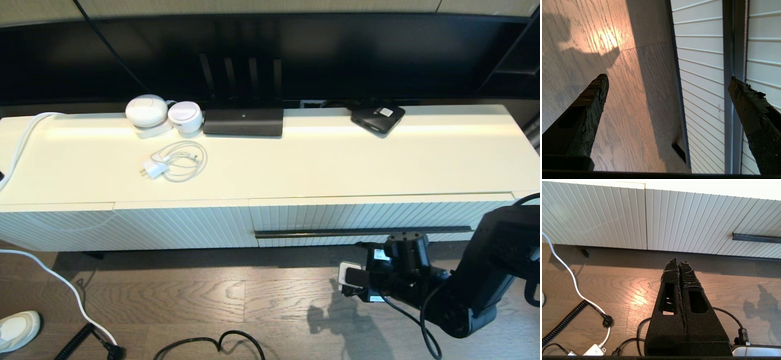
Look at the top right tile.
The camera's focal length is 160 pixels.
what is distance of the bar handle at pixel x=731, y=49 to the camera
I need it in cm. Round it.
It's about 17 centimeters away.
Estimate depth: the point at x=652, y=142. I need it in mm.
The depth is 497 millimeters.
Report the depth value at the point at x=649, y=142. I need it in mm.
It's about 490 millimeters away.
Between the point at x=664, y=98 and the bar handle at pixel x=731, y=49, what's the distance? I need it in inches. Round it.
Best guess: 12 inches.
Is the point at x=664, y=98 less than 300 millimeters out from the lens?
no
